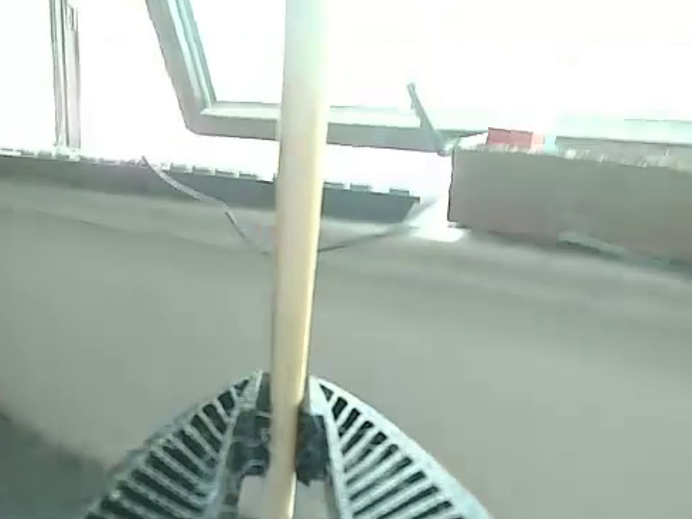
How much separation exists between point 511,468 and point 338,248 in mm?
196

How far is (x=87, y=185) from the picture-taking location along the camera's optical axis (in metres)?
0.524

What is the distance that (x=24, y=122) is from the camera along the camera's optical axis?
0.743m

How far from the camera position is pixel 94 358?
62.2 centimetres

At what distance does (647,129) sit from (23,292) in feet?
2.091

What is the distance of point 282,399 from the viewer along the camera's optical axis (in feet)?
0.398

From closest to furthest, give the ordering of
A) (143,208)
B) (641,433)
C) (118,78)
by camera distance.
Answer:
1. (641,433)
2. (143,208)
3. (118,78)

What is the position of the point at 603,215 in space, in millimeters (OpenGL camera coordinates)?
(139, 24, -353)

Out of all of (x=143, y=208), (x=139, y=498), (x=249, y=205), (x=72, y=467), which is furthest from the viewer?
(x=72, y=467)

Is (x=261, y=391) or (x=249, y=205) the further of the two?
(x=249, y=205)

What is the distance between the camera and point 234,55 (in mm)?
803

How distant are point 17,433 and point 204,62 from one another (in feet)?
1.623

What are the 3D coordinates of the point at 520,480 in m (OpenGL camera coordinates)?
(0.121, -0.154, -0.448)

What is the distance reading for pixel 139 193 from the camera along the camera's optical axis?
50.0 cm

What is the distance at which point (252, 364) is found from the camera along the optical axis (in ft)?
1.753

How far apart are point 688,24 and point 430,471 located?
614mm

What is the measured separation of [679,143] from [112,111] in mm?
651

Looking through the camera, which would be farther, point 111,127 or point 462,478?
point 111,127

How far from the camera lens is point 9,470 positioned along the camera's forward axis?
612 mm

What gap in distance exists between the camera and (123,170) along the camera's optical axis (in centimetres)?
49.7

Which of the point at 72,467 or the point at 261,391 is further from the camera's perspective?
the point at 72,467

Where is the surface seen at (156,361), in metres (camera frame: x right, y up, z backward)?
(-0.176, -0.094, -0.584)

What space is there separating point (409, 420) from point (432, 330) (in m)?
0.076
